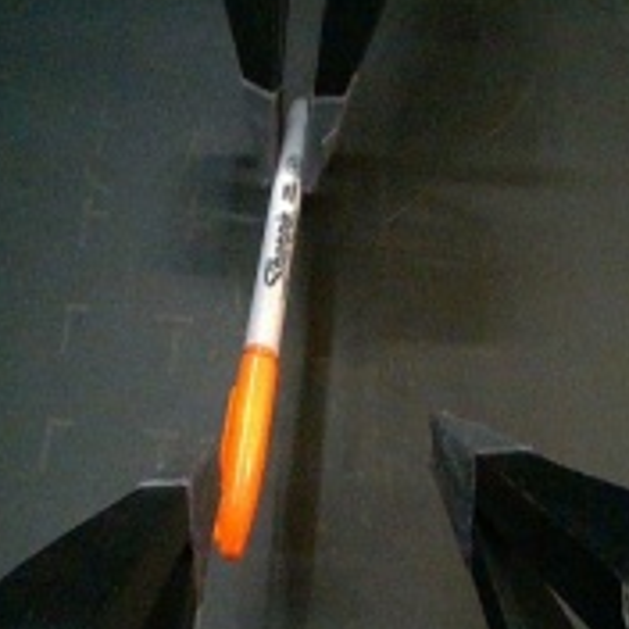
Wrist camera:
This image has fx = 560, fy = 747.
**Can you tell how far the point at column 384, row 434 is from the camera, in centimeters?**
24.1

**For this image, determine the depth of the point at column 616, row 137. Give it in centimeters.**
29.1

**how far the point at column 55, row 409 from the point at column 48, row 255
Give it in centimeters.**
5.9

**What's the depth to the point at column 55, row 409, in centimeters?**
24.3

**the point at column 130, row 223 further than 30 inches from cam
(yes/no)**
no

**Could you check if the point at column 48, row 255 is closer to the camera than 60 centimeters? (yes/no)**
yes

